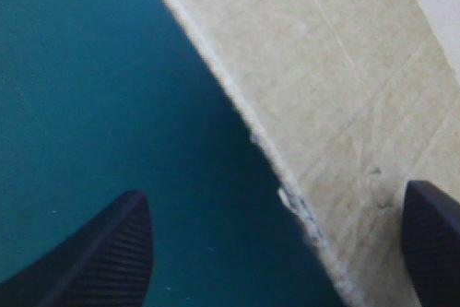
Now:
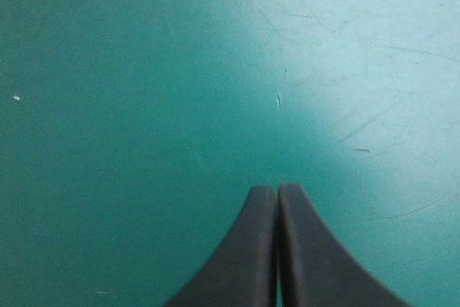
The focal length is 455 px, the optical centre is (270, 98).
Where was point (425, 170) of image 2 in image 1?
out of view
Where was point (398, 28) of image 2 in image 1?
out of view
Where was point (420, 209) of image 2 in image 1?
out of view
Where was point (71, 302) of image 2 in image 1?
out of view
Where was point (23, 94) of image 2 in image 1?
out of view
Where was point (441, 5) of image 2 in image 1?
out of view
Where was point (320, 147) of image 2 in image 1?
out of view
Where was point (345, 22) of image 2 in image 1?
out of view
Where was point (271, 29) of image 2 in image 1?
out of view
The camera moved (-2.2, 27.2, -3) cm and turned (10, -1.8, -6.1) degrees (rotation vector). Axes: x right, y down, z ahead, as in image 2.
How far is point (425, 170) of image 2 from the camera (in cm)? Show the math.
In image 1: out of view, so can't triangulate
Depth by eye ≈ 23.1 cm
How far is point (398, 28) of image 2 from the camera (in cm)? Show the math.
In image 1: out of view, so can't triangulate
Depth by eye ≈ 23.0 cm
